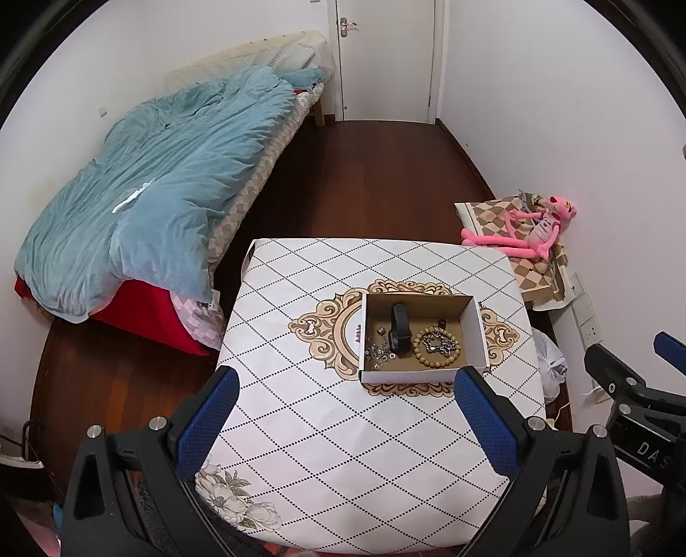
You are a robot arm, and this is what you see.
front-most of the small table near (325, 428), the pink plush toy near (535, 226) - The small table
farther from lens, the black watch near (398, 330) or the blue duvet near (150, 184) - The blue duvet
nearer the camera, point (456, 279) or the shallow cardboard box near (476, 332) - The shallow cardboard box near (476, 332)
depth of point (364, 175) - 150.3 cm
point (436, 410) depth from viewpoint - 35.5 cm
